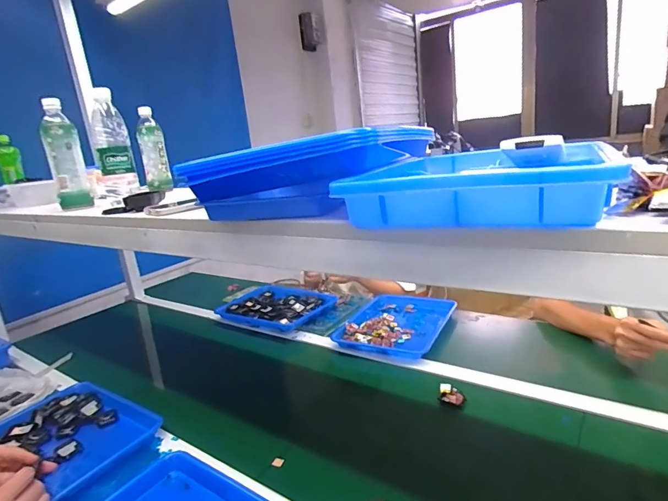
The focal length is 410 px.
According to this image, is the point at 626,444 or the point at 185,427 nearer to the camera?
the point at 626,444

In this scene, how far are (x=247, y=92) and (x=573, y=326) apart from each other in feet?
6.64

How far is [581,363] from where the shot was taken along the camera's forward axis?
0.89m

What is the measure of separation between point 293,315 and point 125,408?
1.500 feet

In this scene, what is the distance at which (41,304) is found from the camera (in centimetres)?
172.8

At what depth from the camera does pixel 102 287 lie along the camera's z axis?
1.89 metres

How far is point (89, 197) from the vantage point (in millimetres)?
876

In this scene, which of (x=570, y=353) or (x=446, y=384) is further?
(x=570, y=353)

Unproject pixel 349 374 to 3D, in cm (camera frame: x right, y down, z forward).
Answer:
(4.0, 30.6, 101.8)

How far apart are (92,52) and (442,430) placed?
1.58 m

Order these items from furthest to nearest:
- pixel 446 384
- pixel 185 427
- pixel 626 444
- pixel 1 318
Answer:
pixel 1 318 > pixel 185 427 > pixel 446 384 > pixel 626 444

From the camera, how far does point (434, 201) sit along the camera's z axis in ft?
1.07

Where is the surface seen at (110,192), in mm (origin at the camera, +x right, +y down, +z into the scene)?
(-436, -114, 804)

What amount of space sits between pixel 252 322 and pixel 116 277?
1055 millimetres

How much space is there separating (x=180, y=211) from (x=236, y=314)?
2.039 ft

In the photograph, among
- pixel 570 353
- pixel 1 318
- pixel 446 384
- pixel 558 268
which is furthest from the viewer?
pixel 1 318

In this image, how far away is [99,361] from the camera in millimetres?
1172

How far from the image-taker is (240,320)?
46.14 inches

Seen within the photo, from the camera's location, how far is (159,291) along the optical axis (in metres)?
1.53

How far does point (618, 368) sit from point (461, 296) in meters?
1.51

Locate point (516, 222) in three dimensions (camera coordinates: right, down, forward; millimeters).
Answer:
(134, -21, 304)

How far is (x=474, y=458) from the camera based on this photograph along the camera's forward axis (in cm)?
70.9
